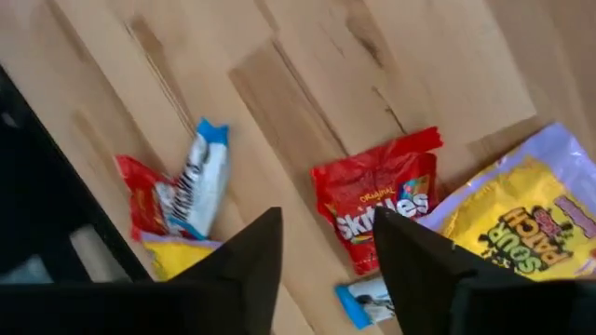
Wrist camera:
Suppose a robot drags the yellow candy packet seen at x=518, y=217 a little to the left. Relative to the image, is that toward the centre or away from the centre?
Toward the centre.
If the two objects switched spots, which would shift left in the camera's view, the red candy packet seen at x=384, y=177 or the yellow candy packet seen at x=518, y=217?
The yellow candy packet.
